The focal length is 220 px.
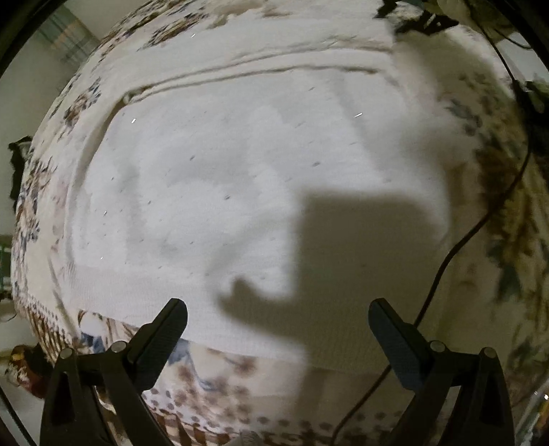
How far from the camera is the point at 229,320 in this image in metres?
0.18

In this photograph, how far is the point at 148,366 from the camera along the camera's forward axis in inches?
2.38

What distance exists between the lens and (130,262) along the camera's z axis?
0.686ft

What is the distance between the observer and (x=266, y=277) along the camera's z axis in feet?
0.60

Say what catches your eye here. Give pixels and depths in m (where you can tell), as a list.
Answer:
- cable [465, 240]
- bedspread [218, 386]: 0.168 m
- garment [240, 193]: 0.204 m

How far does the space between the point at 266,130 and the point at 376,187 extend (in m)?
0.12

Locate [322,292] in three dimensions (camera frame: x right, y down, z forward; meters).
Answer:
(0.040, 0.058, 0.175)

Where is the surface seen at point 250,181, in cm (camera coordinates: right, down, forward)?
(-2.3, -3.9, 20.5)

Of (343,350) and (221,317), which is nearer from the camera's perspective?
(343,350)

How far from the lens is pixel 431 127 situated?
7.64 inches

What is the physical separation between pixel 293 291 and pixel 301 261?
2.7 centimetres

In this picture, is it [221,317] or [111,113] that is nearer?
[221,317]

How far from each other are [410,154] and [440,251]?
103mm

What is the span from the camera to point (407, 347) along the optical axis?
0.06 meters

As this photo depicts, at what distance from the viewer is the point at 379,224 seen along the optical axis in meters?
0.18

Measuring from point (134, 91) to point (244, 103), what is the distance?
0.25 meters

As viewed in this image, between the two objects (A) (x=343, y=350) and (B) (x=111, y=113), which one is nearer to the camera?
(A) (x=343, y=350)

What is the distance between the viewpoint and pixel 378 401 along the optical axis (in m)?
0.14
